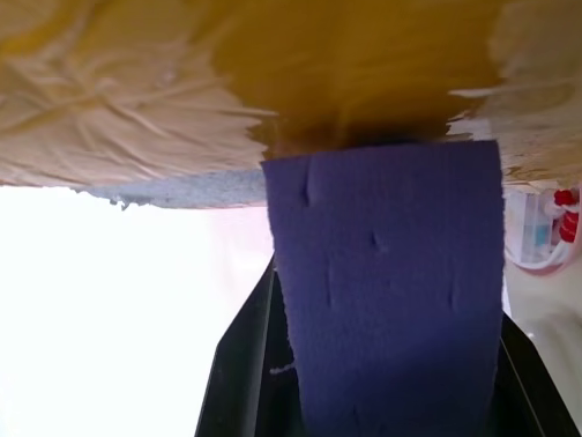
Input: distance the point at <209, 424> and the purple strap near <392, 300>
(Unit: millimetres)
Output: 29 millimetres
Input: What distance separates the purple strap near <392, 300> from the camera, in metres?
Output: 0.056 metres
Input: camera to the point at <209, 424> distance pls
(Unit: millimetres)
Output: 60 millimetres
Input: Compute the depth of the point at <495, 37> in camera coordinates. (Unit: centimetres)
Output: 4.2 centimetres
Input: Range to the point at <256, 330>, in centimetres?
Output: 6.9 centimetres
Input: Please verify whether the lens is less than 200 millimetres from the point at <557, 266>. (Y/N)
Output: N
